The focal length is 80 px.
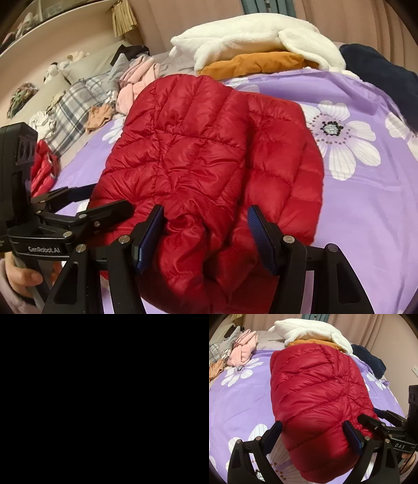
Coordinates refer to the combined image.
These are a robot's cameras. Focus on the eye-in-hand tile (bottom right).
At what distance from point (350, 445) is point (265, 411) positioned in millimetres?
196

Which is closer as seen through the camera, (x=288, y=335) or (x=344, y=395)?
(x=344, y=395)

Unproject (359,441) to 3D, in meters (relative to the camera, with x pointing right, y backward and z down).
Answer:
(0.047, -0.066, 0.043)

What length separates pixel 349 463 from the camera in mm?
68

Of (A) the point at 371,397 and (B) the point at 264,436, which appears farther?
(A) the point at 371,397

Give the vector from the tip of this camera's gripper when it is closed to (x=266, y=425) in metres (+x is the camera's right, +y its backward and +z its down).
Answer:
(-0.109, -0.027, 0.024)

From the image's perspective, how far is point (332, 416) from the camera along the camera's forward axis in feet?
0.330

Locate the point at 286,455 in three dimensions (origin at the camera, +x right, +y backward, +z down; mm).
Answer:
(-55, -130, 112)

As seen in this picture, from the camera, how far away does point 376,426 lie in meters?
0.091

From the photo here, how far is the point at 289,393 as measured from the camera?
0.359 ft

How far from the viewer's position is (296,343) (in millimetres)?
318

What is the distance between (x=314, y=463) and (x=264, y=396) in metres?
0.215

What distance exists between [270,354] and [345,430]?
0.488 metres

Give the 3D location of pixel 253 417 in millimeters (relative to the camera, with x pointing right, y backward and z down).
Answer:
(-153, -159, 43)

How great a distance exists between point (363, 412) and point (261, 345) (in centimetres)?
60.2

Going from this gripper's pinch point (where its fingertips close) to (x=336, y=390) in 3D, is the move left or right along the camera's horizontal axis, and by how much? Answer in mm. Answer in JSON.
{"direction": "right", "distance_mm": 34}

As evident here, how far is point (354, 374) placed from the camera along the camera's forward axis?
0.142m

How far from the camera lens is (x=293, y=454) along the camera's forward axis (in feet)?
0.298

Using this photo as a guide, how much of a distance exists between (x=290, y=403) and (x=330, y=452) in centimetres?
7.9

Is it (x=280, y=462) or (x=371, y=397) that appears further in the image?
(x=371, y=397)

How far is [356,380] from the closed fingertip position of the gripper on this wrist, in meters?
0.114

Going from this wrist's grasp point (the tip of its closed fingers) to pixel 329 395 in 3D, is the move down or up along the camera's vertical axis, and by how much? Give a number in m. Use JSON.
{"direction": "up", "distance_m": 0.041}

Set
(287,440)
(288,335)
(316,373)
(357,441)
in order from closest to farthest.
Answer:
(357,441)
(287,440)
(316,373)
(288,335)

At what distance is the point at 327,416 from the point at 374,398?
1.176 feet

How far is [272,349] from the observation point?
35.0 centimetres

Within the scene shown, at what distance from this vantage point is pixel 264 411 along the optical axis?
17.8cm

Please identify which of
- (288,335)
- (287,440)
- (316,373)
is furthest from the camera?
(288,335)
